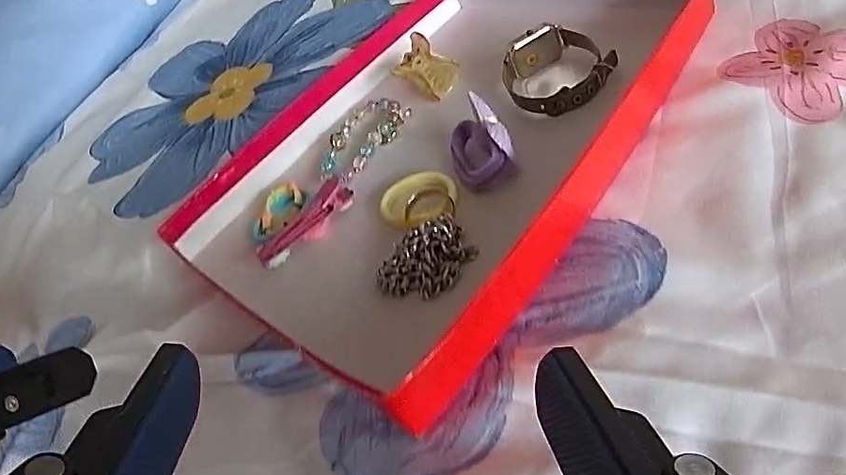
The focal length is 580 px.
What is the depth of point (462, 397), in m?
0.18
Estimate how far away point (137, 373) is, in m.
0.24
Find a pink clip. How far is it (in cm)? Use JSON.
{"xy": [332, 198], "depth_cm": 29.4}
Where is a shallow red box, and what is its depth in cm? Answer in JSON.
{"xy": [342, 300], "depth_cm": 25.2}
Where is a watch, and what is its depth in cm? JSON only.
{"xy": [536, 50], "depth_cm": 31.0}
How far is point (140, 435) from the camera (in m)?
0.08
